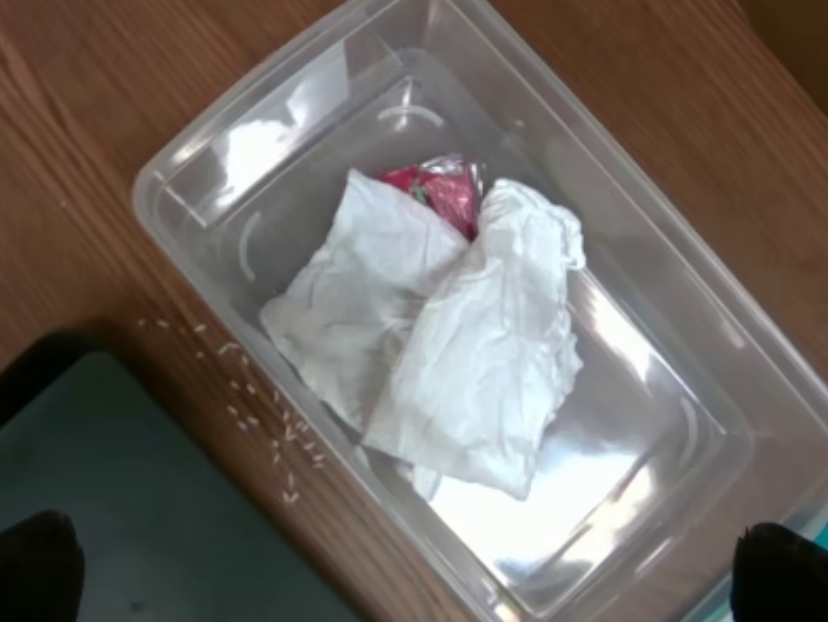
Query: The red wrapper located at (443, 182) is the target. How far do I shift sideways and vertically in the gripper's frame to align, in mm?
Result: 17 millimetres to the right / 34 millimetres down
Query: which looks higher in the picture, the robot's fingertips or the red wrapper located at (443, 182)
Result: the red wrapper located at (443, 182)
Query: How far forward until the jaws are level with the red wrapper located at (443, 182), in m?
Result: 0.309 metres
